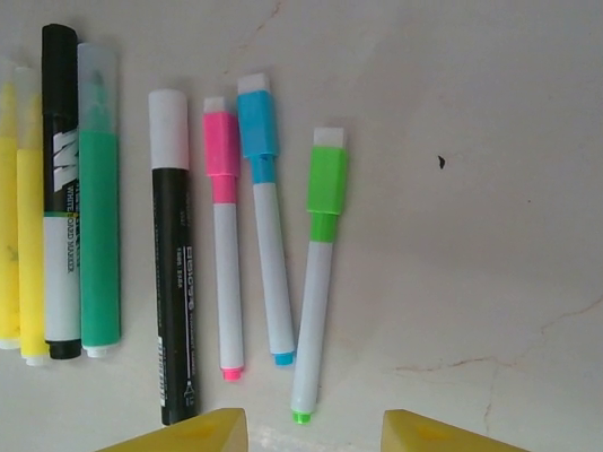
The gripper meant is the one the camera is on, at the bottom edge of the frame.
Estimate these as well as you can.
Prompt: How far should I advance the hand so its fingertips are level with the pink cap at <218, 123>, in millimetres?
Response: 110 mm

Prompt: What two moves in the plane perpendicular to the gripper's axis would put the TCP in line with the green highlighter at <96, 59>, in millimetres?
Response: left 94 mm; up 69 mm

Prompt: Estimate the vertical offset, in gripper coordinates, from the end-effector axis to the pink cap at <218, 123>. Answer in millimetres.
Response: up 46 mm

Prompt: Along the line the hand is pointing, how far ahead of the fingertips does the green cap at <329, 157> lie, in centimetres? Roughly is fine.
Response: 10 cm

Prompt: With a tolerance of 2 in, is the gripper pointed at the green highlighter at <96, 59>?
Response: no

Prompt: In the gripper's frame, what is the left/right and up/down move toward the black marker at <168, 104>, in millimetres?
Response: left 58 mm; up 52 mm

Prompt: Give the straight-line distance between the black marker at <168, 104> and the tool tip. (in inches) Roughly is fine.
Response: 6 in

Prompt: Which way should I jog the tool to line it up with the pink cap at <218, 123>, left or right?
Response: left

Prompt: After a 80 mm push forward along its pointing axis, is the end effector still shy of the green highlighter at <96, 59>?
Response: yes

